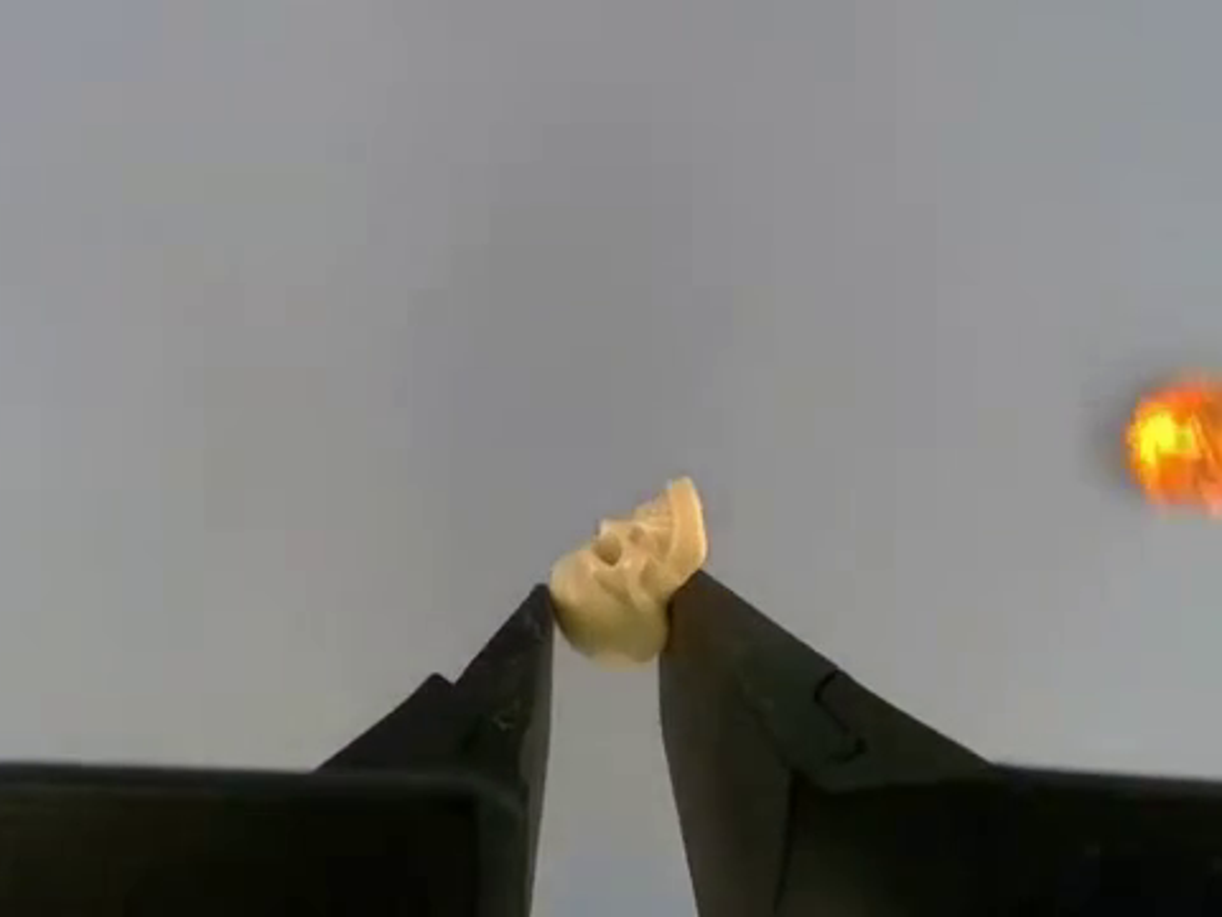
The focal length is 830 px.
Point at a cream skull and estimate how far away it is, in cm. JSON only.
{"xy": [630, 574], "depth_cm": 10.2}
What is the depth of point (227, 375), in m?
0.15
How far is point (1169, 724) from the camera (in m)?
0.18
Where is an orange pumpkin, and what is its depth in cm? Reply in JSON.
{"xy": [1202, 441], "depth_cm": 15.6}
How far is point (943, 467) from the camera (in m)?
0.16
